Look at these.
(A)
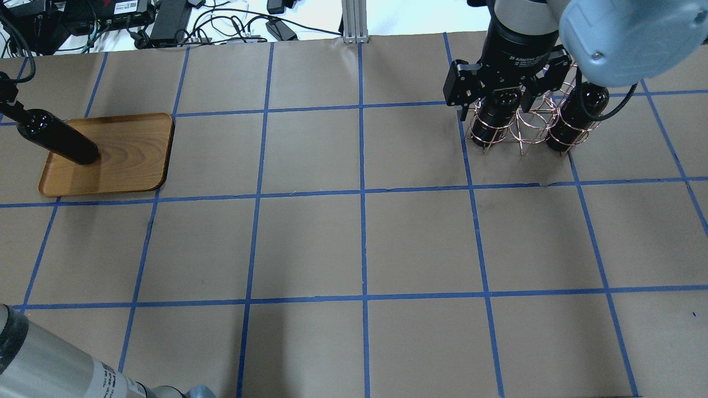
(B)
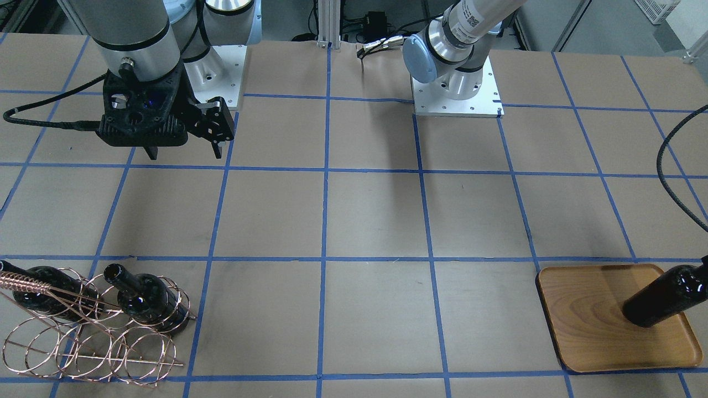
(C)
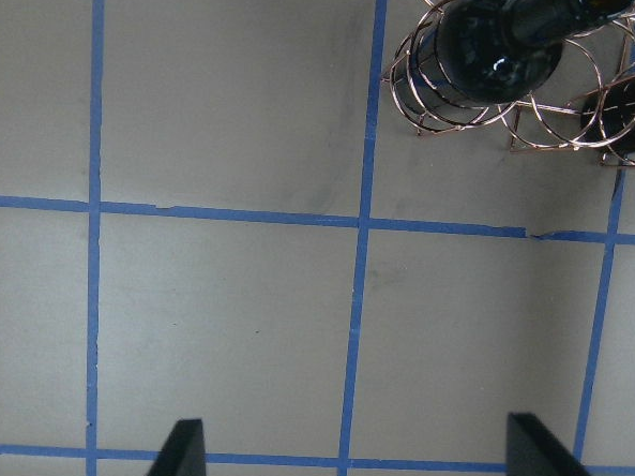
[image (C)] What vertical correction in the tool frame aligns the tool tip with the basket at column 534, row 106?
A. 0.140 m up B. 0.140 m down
A.
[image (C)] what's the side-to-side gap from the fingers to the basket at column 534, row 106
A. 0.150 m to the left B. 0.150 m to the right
B.
